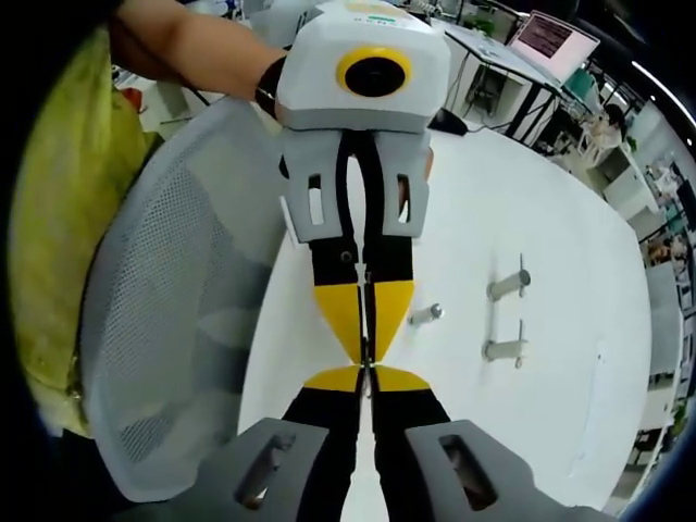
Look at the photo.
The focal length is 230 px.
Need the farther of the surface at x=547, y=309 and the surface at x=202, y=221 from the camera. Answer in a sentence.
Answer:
Of the surface at x=547, y=309 and the surface at x=202, y=221, the more remote from the camera is the surface at x=547, y=309.
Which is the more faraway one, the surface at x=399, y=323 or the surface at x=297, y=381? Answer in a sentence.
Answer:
Of the surface at x=399, y=323 and the surface at x=297, y=381, the camera is farther from the surface at x=297, y=381.
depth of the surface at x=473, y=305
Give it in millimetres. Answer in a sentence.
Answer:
The estimated depth of the surface at x=473, y=305 from the camera is 255mm.
